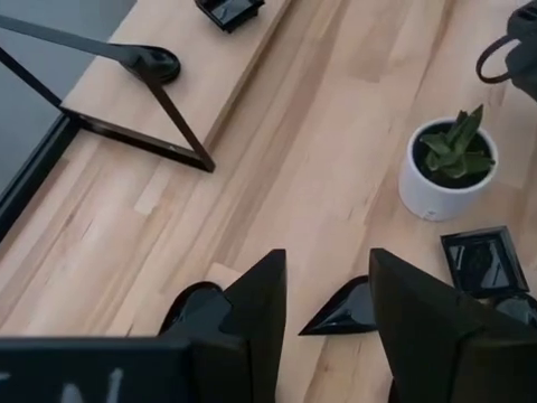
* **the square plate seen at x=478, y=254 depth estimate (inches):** 13
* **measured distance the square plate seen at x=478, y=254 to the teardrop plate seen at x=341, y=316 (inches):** 6
